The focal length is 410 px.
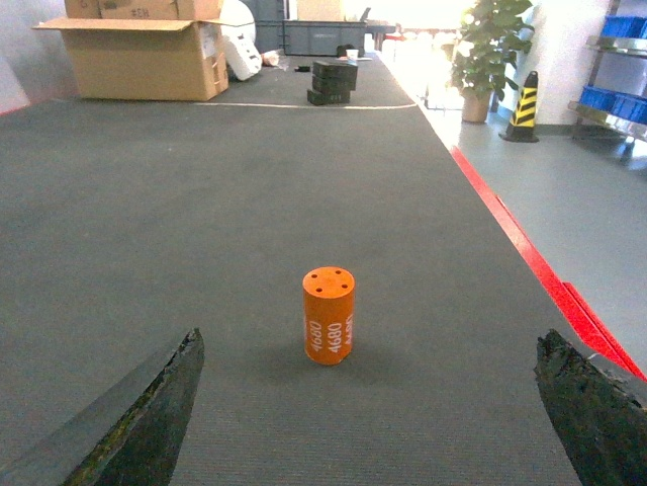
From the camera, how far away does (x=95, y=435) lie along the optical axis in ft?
0.22

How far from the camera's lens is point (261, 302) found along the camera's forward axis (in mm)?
452

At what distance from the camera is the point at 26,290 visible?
18.43 inches

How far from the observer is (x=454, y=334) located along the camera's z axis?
410mm

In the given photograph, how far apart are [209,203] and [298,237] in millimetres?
198

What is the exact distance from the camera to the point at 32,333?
40.4 centimetres

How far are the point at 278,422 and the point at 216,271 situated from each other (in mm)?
238

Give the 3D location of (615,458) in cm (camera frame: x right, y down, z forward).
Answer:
(5.4, 3.9, 7.5)

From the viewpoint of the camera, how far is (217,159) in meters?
0.88

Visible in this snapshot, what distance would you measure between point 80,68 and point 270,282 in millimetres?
1344

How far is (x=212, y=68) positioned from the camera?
143.8 cm

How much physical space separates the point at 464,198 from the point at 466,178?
0.10m

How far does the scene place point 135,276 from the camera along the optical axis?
49.4 centimetres

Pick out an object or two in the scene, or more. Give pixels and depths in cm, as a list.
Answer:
- orange cap [329, 315]: 34.3 cm

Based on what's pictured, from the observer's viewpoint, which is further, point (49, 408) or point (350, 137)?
point (350, 137)

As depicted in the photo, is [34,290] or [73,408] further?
[34,290]

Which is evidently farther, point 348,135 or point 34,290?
point 348,135

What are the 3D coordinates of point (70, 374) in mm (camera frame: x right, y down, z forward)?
(-231, 110, 358)
